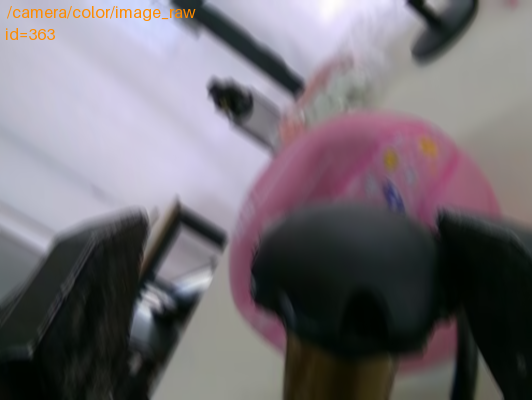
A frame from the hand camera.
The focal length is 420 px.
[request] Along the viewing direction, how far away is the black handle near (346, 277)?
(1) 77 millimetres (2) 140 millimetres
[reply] (1) 77 millimetres
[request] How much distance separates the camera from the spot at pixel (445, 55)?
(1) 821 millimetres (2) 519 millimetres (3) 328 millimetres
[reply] (2) 519 millimetres
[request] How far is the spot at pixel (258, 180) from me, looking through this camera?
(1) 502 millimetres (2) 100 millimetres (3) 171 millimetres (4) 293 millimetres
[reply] (4) 293 millimetres
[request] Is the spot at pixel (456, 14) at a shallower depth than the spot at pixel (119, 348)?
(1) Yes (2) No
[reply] (2) No
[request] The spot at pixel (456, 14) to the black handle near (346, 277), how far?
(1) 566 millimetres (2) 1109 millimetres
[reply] (1) 566 millimetres
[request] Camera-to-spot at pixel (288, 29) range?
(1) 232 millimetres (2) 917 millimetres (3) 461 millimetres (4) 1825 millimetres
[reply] (2) 917 millimetres
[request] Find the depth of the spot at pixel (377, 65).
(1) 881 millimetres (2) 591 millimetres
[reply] (2) 591 millimetres
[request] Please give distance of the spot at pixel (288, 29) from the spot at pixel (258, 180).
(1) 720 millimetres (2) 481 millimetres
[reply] (1) 720 millimetres
